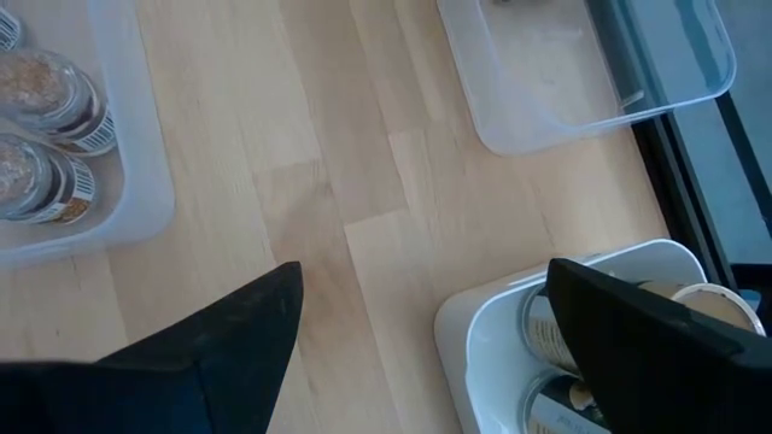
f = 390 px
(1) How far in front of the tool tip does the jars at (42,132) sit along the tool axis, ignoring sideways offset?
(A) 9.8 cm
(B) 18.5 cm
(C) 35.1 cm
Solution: (A)
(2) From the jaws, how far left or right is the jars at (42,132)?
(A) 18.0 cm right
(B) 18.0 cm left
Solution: (B)
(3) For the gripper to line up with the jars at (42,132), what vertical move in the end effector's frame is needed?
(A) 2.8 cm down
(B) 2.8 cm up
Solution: (B)
